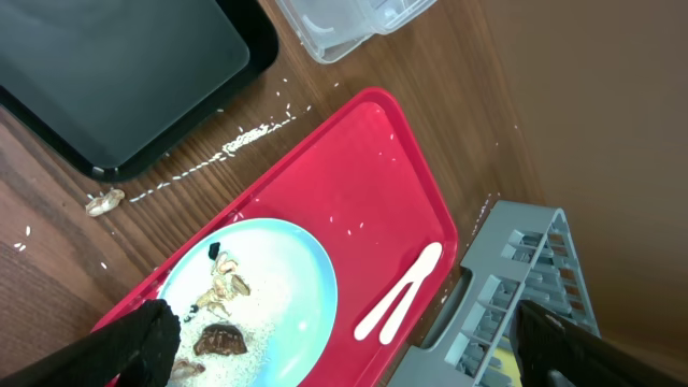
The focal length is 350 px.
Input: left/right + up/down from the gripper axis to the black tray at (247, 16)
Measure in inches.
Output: 3.3 inches left / 3.1 inches up
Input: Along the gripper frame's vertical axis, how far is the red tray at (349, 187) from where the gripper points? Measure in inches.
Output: 4.0 inches down
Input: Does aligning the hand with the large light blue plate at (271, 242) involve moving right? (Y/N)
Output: N
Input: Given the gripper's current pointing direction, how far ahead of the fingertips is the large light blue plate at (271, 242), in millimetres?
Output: Approximately 214 millimetres
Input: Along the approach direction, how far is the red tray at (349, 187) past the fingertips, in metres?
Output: Approximately 0.299 metres
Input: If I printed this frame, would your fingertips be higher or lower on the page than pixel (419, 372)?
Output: Higher
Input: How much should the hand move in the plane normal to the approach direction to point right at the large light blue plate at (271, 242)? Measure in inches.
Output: 2.8 inches left / 4.7 inches down
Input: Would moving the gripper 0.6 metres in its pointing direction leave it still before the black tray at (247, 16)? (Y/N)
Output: N
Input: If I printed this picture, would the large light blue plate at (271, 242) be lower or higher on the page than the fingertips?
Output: Higher
